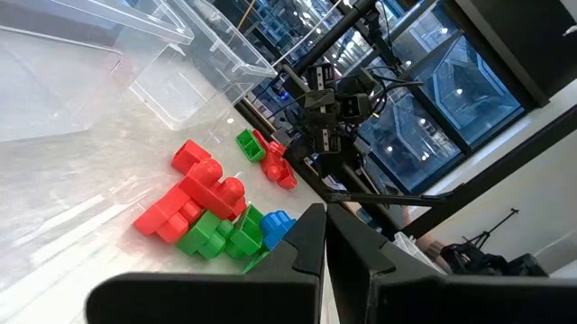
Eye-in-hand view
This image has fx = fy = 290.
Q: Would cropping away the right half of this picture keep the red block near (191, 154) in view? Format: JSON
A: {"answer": "yes"}
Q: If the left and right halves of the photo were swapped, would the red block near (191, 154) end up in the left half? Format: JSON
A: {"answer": "no"}
